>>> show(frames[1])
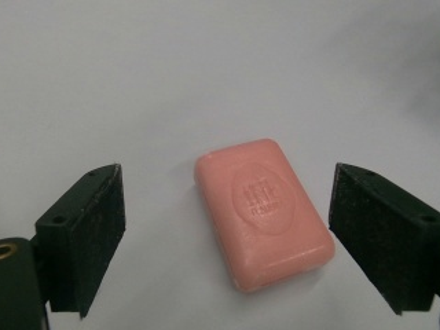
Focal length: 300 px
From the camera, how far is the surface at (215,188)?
In camera coordinates, the surface at (215,188) has a depth of 15.8 centimeters.

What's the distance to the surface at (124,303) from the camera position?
From the lens, the surface at (124,303) is about 14.7 centimeters away.

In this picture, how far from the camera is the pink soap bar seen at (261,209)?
From the lens, the pink soap bar seen at (261,209) is about 15.2 centimeters away.

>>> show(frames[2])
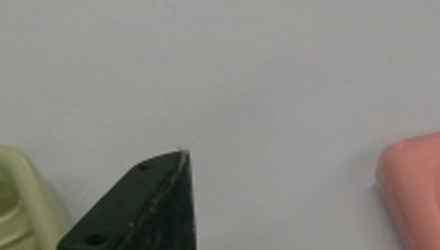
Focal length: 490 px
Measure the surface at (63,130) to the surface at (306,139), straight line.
Measured point to point, the surface at (63,130) and the surface at (306,139) are 11.7 centimeters apart.

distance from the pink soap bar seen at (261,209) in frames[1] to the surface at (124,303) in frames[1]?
The straight-line distance between the pink soap bar seen at (261,209) in frames[1] and the surface at (124,303) in frames[1] is 8.4 centimeters.

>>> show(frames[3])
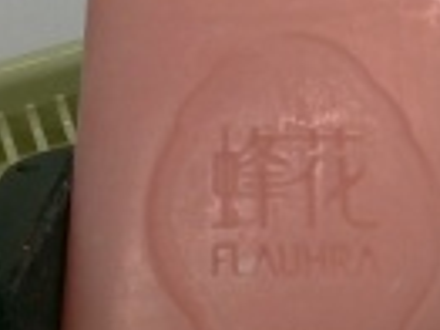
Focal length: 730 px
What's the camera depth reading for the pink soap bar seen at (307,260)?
In this image, the depth of the pink soap bar seen at (307,260) is roughly 7.8 centimeters.

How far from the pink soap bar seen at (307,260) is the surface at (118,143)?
In the real scene, the surface at (118,143) and the pink soap bar seen at (307,260) are separated by 2.5 centimeters, point to point.

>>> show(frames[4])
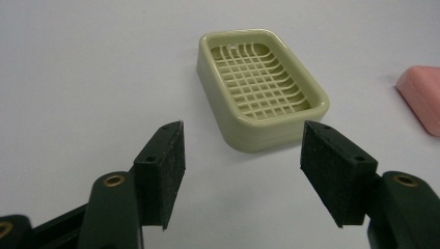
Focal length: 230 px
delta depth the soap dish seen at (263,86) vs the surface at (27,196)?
From the viewpoint, the soap dish seen at (263,86) is farther than the surface at (27,196) by approximately 6.7 centimeters.

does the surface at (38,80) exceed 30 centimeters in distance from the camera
No

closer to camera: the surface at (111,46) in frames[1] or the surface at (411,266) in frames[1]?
The surface at (111,46) in frames[1] and the surface at (411,266) in frames[1] differ in depth, and the closer of them is the surface at (411,266) in frames[1].

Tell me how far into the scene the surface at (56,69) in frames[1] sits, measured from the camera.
The camera is separated from the surface at (56,69) in frames[1] by 23.5 centimeters.

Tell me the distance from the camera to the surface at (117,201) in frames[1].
The estimated depth of the surface at (117,201) in frames[1] from the camera is 9.0 centimeters.

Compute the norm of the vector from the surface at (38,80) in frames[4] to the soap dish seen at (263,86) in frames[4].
The surface at (38,80) in frames[4] and the soap dish seen at (263,86) in frames[4] are 20.2 centimeters apart.

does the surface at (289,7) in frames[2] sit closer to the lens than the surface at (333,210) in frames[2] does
No

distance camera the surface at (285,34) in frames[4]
The surface at (285,34) in frames[4] sits 29.4 centimeters from the camera.

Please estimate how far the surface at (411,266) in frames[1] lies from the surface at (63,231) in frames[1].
Straight-line distance, the surface at (411,266) in frames[1] to the surface at (63,231) in frames[1]: 7.9 centimeters.

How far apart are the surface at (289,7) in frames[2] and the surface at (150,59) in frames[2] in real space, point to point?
A straight line from the surface at (289,7) in frames[2] to the surface at (150,59) in frames[2] would be 8.9 centimeters long.

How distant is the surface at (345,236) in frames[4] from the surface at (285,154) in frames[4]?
Measured point to point, the surface at (285,154) in frames[4] and the surface at (345,236) in frames[4] are 6.7 centimeters apart.

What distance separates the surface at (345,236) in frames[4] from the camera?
The range from the camera to the surface at (345,236) in frames[4] is 14.5 centimeters.

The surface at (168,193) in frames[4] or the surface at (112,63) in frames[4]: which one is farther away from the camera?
As for the surface at (168,193) in frames[4] and the surface at (112,63) in frames[4], the farther away is the surface at (112,63) in frames[4].

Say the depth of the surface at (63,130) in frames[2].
Looking through the camera, the surface at (63,130) in frames[2] is about 24.8 centimeters away.

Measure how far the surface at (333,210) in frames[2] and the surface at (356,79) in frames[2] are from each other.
A straight line from the surface at (333,210) in frames[2] to the surface at (356,79) in frames[2] would be 8.2 centimeters long.

